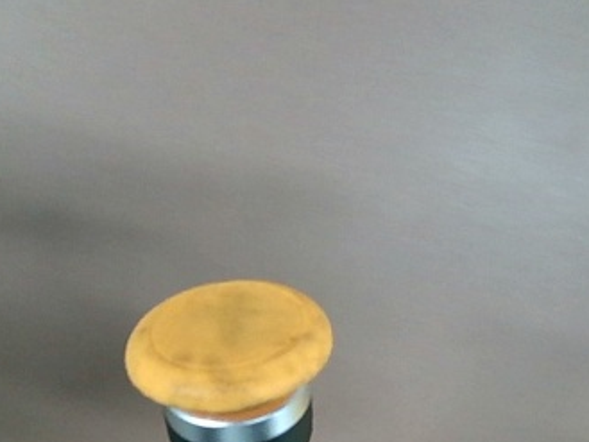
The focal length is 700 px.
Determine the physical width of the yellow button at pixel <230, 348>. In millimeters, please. 37
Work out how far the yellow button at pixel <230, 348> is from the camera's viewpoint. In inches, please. 4.9
